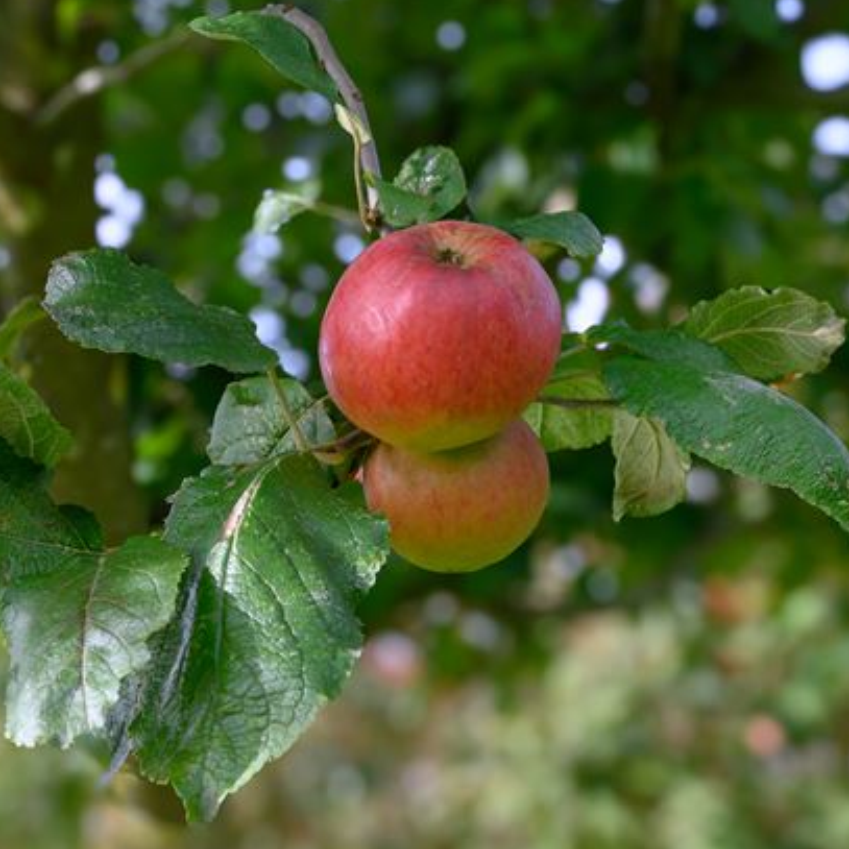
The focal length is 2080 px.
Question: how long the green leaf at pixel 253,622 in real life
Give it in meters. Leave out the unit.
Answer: 0.105

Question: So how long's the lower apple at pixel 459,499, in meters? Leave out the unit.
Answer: 0.055

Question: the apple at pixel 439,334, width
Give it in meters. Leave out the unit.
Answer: 0.072

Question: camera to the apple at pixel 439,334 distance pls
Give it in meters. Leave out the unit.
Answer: 0.598

